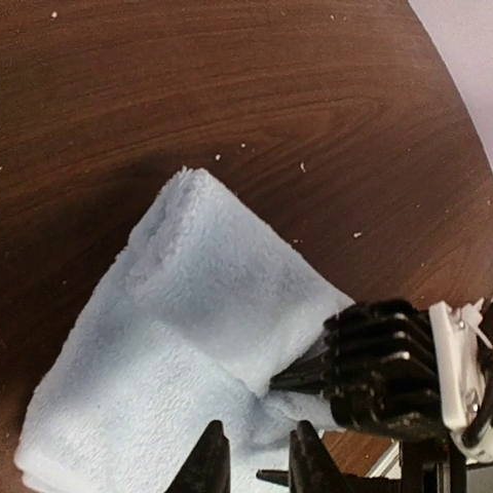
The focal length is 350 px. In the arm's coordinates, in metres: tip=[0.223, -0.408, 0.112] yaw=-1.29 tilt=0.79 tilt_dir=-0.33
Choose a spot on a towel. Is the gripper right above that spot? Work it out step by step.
Towel: pixel (207, 305)
Going straight down, the gripper lands at: (177, 387)
Offset right in the picture ≈ 0.010 m
Offset up in the picture ≈ 0.043 m
Picture right, in the arm's axes = (cos(yaw), sin(yaw)) = (cos(-1.29), sin(-1.29)) = (0.277, -0.961)
Picture up, in the arm's axes = (-sin(yaw), cos(yaw)) = (0.961, 0.277)
Move = offset right * picture right + offset up * picture up = 0.010 * (0.277, -0.961) + 0.043 * (0.961, 0.277) = (0.044, 0.002) m
New position = tip + move = (0.223, -0.408) + (0.044, 0.002) = (0.267, -0.406) m
Distance to move = sqrt(0.044^2 + 0.002^2) = 0.044 m
Lined up (within 0.02 m)? 0.044 >= 0.02, so no
